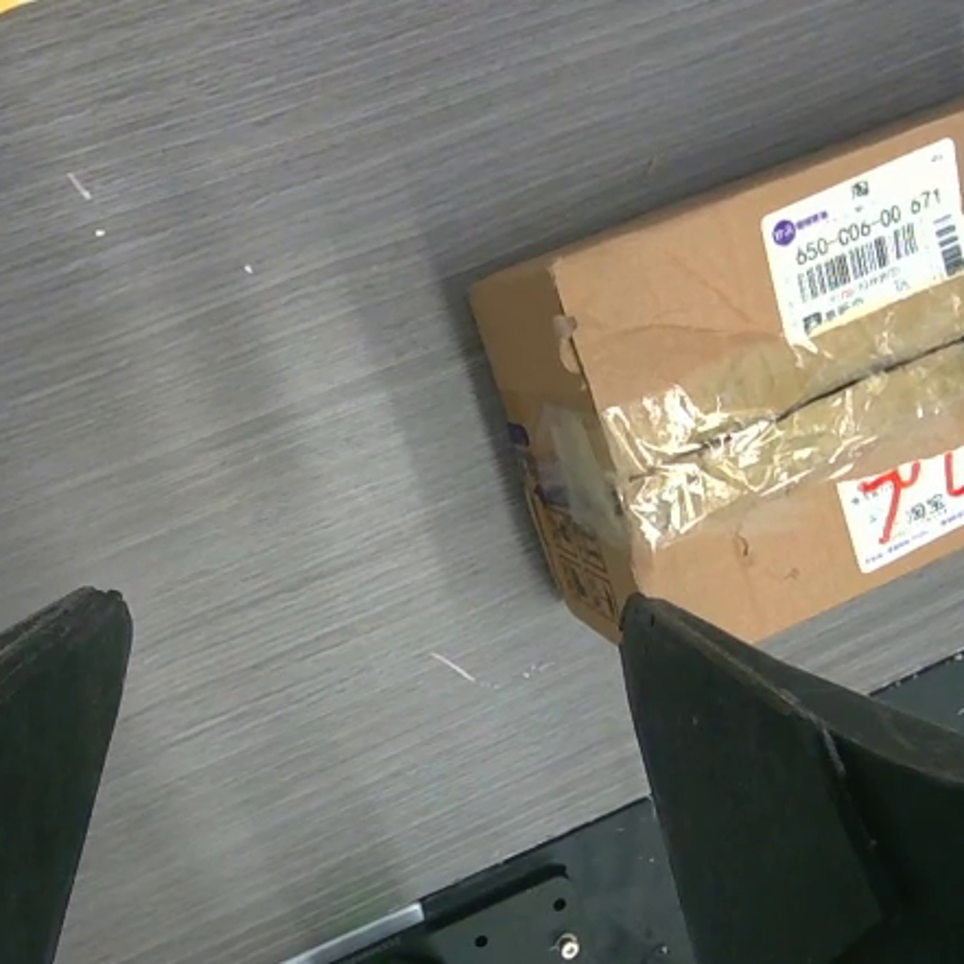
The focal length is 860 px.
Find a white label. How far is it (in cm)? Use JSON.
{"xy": [882, 237], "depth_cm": 28.2}
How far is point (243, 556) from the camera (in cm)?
34.9
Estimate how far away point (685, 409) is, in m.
0.275
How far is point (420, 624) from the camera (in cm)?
36.9
